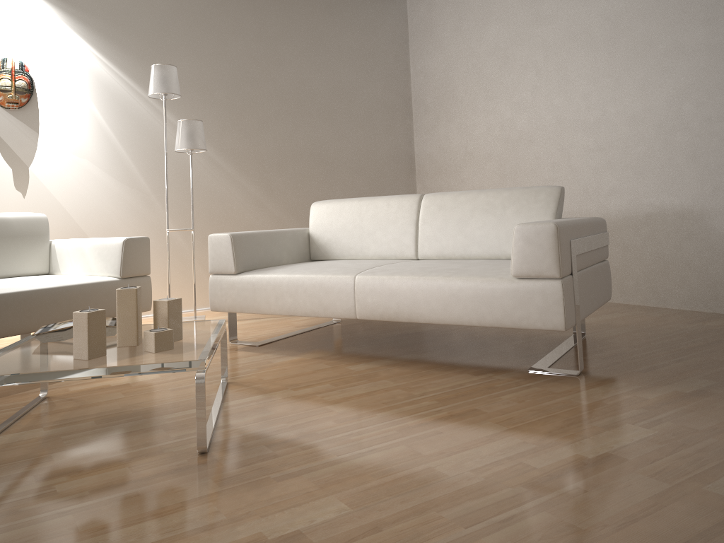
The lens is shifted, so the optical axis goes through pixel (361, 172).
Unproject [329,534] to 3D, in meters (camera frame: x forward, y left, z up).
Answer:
(1.23, 0.07, -0.72)

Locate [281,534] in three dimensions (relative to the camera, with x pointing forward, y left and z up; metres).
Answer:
(1.24, 0.16, -0.73)

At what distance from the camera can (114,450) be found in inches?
69.0

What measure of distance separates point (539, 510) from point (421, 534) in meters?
0.26

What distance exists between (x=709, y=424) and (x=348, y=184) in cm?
382

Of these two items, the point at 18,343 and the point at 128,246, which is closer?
the point at 18,343

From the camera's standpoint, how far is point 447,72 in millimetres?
5391

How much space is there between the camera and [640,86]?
387 centimetres

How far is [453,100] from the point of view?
5332mm

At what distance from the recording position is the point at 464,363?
259 cm

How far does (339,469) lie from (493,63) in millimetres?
3908

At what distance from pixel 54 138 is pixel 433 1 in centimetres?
332

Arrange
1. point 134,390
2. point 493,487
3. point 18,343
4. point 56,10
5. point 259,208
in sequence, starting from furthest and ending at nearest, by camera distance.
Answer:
point 259,208 > point 56,10 > point 134,390 > point 18,343 > point 493,487

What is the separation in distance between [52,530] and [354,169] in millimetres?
4215

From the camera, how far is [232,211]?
476 cm

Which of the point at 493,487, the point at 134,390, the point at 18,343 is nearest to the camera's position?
the point at 493,487

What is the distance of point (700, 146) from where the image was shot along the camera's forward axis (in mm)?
3559

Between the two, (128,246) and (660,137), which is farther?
(660,137)

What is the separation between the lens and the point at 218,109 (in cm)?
476

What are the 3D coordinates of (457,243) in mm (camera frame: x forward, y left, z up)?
(3078, -476, -354)

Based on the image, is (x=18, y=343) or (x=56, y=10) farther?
(x=56, y=10)

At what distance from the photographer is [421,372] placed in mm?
2460

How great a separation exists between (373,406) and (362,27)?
410cm
